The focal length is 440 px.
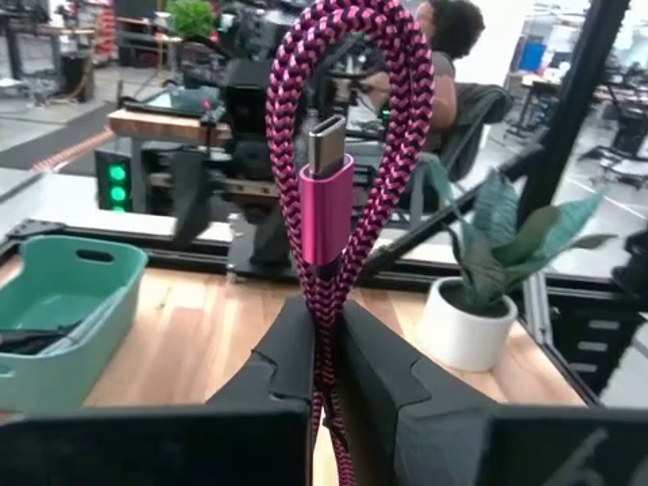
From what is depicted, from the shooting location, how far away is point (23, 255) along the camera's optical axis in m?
0.478

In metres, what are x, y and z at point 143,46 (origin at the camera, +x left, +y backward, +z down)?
(2.020, -4.744, -2.195)

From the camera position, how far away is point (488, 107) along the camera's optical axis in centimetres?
199.4

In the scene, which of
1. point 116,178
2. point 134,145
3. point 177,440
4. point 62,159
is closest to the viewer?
point 177,440

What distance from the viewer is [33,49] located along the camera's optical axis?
14.829 feet

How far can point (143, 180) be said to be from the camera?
1.738 meters

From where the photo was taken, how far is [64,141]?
3.659 metres

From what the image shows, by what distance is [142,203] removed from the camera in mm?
1771

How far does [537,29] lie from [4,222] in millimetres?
5126

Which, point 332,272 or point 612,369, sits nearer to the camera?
point 332,272

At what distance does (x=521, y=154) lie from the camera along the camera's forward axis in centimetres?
59.6

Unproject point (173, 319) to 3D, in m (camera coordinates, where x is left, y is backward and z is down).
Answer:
(0.183, -0.518, 0.093)

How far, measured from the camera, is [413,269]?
2.273ft

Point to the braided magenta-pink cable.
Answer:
(330,161)

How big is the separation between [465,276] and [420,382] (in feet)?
1.564

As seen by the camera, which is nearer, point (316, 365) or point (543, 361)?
point (316, 365)

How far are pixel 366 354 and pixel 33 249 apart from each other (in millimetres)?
533
